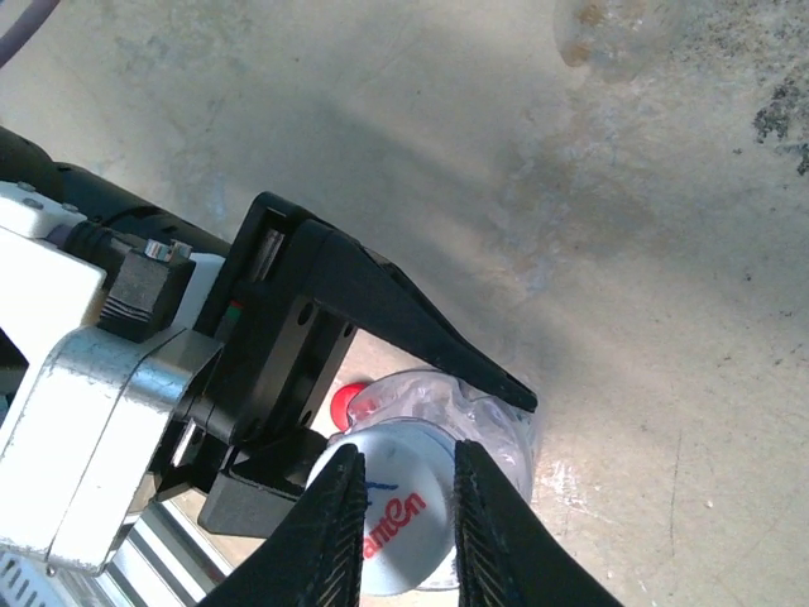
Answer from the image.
- How far apart are the jaw tips and the white cap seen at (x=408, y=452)? Report lengths in mm.
- around 3 millimeters
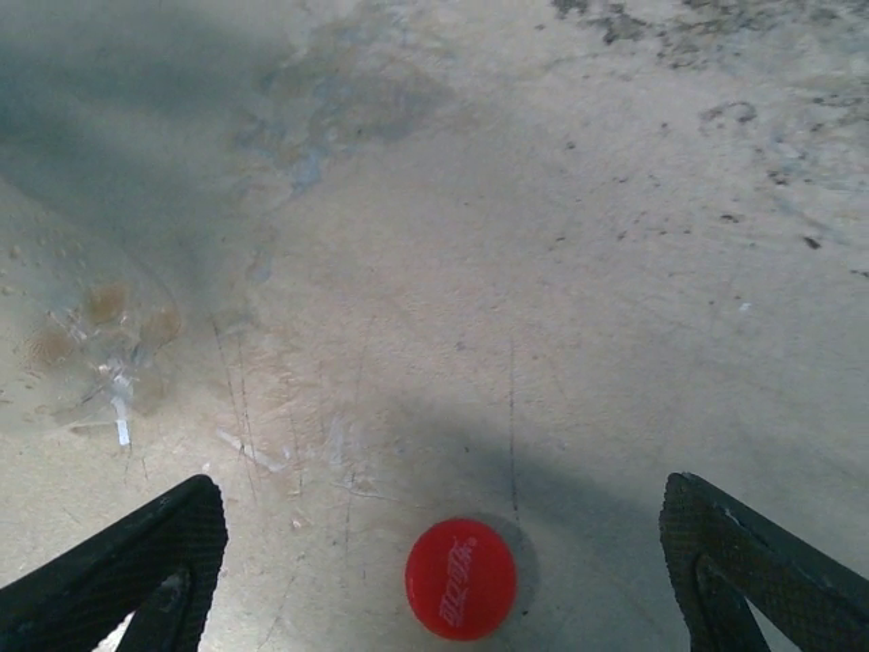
- How far apart are the jaw tips and the small round red plastic cap? Report lengths in mm.
- around 55 millimeters
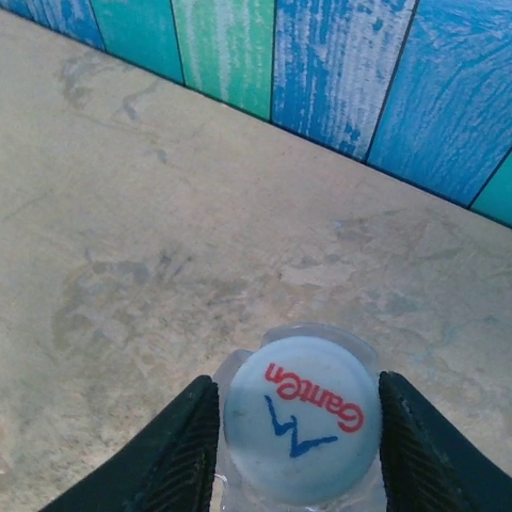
- How far apart are the jaw tips and the white cap? Report lengths in mm.
- around 11 millimeters
